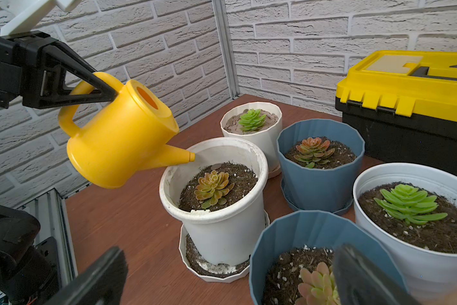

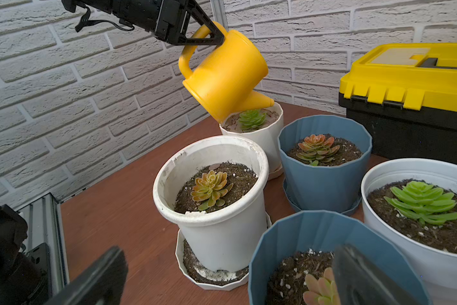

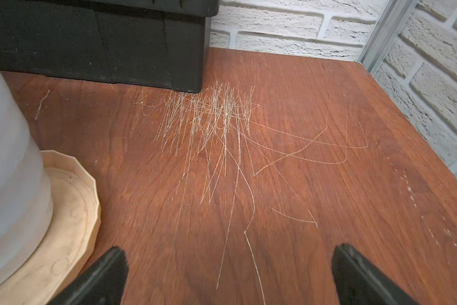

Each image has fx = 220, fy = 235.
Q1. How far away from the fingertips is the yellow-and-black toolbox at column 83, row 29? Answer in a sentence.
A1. The distance from the fingertips to the yellow-and-black toolbox at column 83, row 29 is 31.6 cm.

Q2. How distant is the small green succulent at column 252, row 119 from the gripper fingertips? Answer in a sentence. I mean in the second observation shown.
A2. The small green succulent at column 252, row 119 is located 37.1 cm from the end effector's fingertips.

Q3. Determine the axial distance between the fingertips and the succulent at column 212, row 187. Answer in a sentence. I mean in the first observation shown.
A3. Along the gripper's pointing direction, the succulent at column 212, row 187 lies ahead of the fingertips by 21.3 cm.

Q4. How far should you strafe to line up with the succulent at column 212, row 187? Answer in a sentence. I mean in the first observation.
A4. The left/right displacement of the succulent at column 212, row 187 relative to the tool tip is 3.2 cm left.

